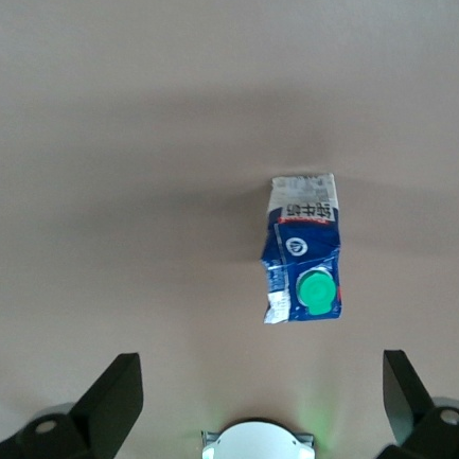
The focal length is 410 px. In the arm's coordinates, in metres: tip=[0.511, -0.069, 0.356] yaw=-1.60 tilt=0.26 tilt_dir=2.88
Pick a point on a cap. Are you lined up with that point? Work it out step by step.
Cap: pixel (316, 289)
Going straight down, the gripper lands at: (295, 151)
Gap right in the image ≈ 0.024 m
Gap up in the image ≈ -0.069 m
Image right, in the arm's axes = (cos(yaw), sin(yaw)) = (cos(-1.60), sin(-1.60)) = (-0.029, -1.000)
Image up, in the arm's axes = (-sin(yaw), cos(yaw)) = (1.000, -0.029)
Move = gap right · image right + gap up · image up = 0.024 · (-0.029, -1.000) + (-0.069) · (1.000, -0.029) = (-0.070, -0.022) m
New position = tip + move = (0.511, -0.069) + (-0.070, -0.022) = (0.441, -0.091) m
Distance to move = √((-0.070)² + (-0.022)²) = 0.073 m
Lined up (within 0.02 m)? 0.073 ≥ 0.02, so no
